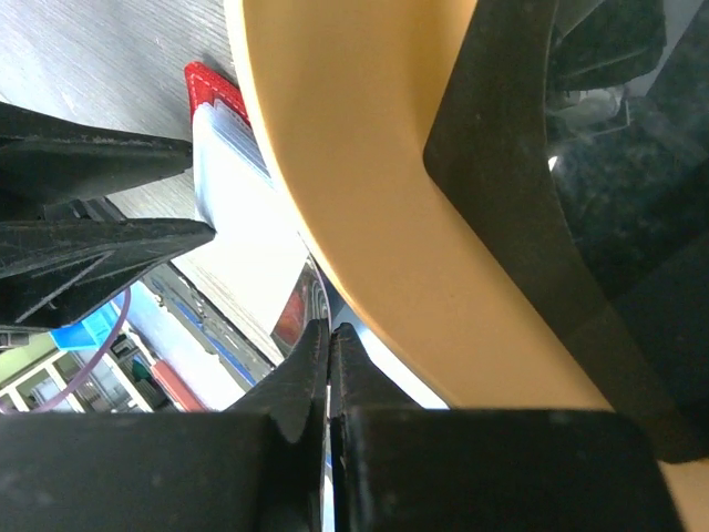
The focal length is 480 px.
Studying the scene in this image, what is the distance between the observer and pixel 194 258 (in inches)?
11.79

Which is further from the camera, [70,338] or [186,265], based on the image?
[70,338]

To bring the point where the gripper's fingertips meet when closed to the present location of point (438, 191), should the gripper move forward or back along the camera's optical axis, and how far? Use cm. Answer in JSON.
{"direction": "back", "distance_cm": 7.2}

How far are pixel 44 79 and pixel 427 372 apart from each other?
0.362 metres

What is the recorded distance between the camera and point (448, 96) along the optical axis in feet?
0.215

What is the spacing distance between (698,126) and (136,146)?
0.583 feet

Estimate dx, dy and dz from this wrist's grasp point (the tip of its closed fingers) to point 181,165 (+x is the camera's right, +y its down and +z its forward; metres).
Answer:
(-0.062, -0.060, 0.043)

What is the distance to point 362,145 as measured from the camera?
0.070m

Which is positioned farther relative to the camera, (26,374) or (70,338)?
(26,374)

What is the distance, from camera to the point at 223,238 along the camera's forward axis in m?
0.200

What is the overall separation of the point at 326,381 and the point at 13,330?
5.78 inches

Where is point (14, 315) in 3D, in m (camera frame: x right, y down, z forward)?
(-0.123, 0.018, 0.168)

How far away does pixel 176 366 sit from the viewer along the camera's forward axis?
70.8 centimetres

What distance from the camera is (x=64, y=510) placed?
0.029 metres

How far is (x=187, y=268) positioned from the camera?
1.080 feet

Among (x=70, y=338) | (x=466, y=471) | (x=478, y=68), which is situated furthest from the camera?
(x=70, y=338)

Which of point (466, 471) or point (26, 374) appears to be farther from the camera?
point (26, 374)

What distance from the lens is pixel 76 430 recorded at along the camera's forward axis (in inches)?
1.29

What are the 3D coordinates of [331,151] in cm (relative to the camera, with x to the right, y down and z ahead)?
(-0.3, -1.6, 6.7)

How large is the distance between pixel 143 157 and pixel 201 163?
0.031m

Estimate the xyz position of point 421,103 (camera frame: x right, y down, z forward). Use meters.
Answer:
(0.010, -0.025, 0.074)

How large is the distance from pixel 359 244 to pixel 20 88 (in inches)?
17.84

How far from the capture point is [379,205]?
0.072m

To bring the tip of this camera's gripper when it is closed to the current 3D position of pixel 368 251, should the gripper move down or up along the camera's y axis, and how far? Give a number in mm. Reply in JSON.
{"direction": "up", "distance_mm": 22}

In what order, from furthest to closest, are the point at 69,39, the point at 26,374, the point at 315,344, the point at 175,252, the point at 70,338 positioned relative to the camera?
the point at 26,374 > the point at 70,338 > the point at 69,39 > the point at 175,252 > the point at 315,344

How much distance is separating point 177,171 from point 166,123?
0.077 ft

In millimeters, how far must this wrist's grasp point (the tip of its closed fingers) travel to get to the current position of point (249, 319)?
144
